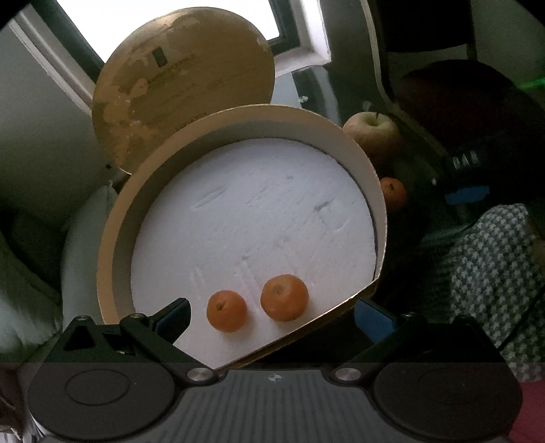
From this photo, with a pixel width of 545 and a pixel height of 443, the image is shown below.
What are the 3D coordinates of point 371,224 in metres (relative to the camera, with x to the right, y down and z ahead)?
(0.106, -0.016, 0.266)

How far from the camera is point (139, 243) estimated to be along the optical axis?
0.354 metres

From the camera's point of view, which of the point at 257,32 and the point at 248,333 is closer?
the point at 248,333

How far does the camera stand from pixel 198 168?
374 millimetres

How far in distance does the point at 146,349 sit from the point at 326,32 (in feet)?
1.975

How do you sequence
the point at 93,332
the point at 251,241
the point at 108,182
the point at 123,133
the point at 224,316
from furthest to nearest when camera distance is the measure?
the point at 108,182 > the point at 123,133 > the point at 251,241 > the point at 224,316 > the point at 93,332

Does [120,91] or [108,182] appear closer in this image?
[120,91]

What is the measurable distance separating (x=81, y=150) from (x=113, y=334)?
56.0 cm

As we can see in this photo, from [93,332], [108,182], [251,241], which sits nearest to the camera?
[93,332]

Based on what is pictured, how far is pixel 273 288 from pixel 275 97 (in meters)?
0.393

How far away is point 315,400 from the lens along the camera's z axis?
0.160 feet

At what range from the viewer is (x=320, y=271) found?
26.3cm

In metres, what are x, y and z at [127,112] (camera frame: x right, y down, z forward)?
(-0.266, -0.226, 0.354)

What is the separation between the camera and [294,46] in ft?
1.680

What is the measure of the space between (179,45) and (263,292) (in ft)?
1.433

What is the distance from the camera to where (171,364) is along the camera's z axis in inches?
2.46

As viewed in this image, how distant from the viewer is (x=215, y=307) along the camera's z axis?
0.240m

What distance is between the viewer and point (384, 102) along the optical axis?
40.4 centimetres

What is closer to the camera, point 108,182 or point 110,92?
point 110,92

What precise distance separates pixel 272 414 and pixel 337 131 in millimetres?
274

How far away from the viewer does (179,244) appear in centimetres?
32.9

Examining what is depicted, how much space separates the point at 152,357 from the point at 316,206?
10.00 inches

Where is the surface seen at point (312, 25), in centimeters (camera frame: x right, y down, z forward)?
(8.5, -49.0, 42.0)
